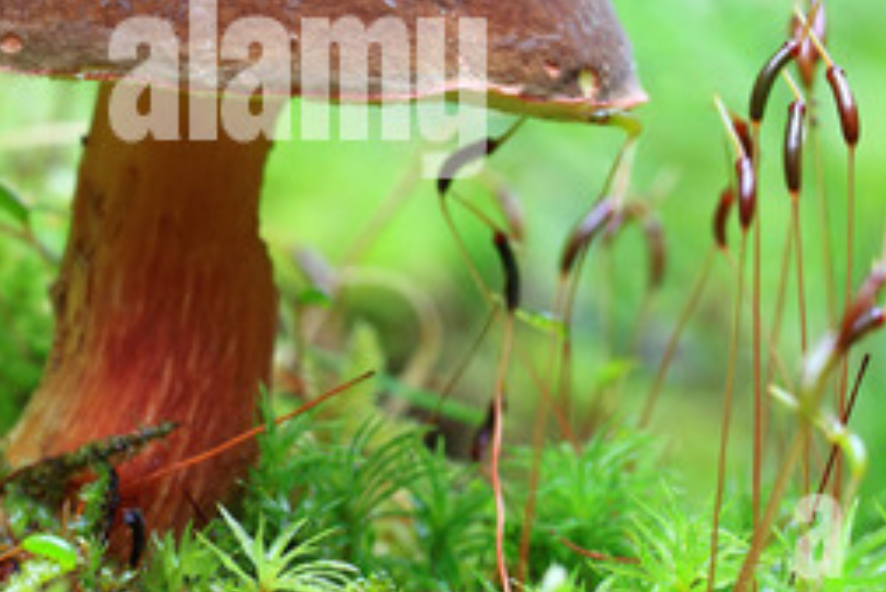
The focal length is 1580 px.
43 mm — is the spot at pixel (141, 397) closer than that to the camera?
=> no
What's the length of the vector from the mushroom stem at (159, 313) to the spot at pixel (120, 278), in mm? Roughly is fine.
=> roughly 3 mm
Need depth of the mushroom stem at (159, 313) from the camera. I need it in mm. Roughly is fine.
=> roughly 99 mm
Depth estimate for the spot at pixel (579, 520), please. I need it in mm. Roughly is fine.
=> roughly 102 mm
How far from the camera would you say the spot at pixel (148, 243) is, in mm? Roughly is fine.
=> roughly 99 mm
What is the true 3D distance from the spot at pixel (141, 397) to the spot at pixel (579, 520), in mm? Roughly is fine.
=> roughly 30 mm
